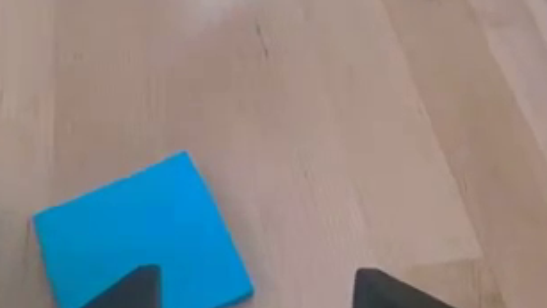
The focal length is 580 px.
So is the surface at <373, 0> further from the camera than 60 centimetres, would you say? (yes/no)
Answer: No.
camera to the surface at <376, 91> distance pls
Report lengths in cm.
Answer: 31.4 centimetres.
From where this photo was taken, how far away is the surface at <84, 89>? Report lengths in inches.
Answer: 11.7 inches.
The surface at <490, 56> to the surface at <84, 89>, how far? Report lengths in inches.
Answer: 8.7 inches.
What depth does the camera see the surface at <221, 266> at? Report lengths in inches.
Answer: 9.3 inches.
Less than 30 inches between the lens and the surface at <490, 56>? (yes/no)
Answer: Yes.
